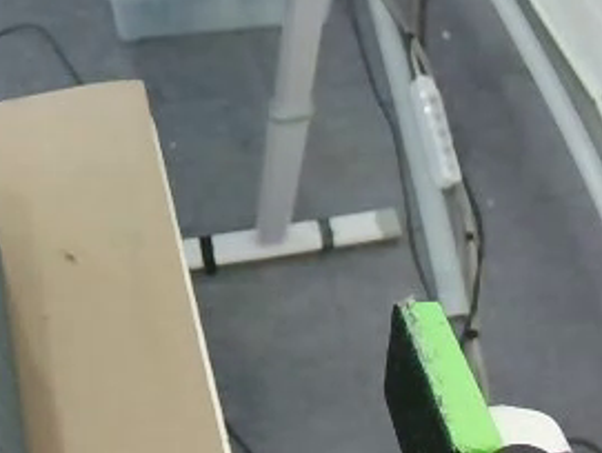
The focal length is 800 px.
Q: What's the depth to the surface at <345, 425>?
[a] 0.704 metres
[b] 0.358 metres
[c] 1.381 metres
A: c
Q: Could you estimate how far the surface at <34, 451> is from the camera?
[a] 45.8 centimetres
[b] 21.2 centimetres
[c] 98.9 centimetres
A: a
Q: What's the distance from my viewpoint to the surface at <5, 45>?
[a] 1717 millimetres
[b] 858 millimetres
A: a
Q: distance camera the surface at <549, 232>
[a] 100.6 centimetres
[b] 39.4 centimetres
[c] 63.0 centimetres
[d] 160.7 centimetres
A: d
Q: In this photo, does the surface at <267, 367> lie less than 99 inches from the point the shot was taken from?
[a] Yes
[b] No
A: a
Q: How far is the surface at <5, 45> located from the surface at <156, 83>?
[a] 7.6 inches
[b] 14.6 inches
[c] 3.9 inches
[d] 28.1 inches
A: b
